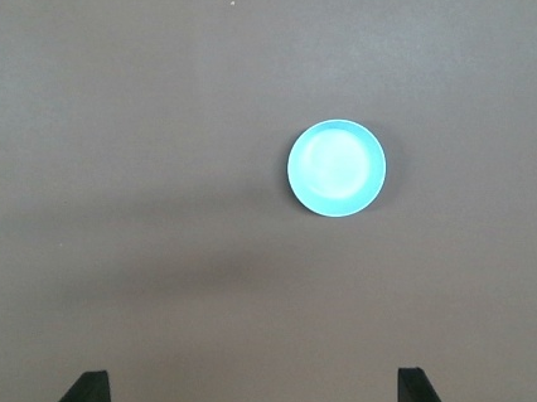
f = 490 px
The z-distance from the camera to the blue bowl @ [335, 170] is 24.9 inches.
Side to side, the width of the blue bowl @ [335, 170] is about 4.9 inches.
